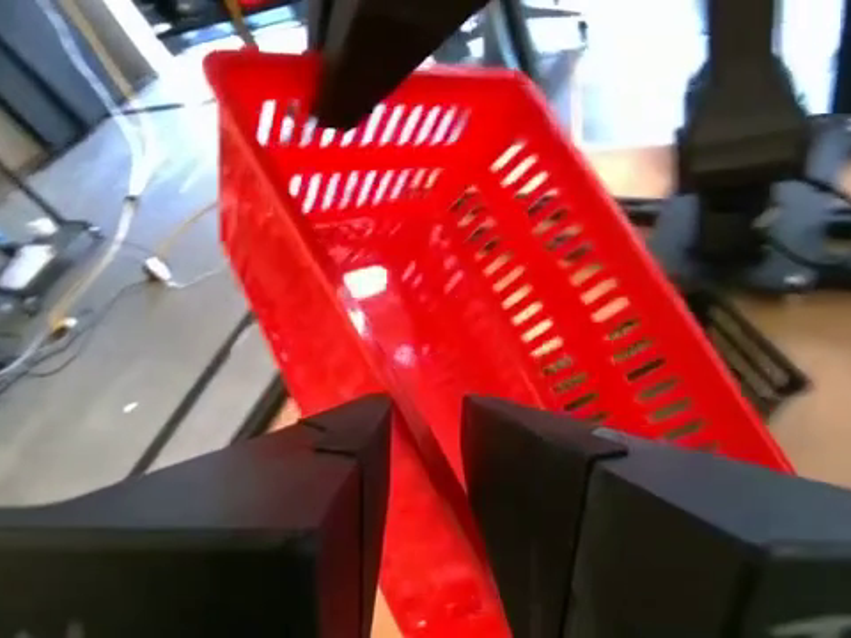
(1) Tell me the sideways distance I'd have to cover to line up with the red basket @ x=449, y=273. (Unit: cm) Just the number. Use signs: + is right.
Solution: 2
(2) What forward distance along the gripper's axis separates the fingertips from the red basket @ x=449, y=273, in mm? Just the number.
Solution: 136
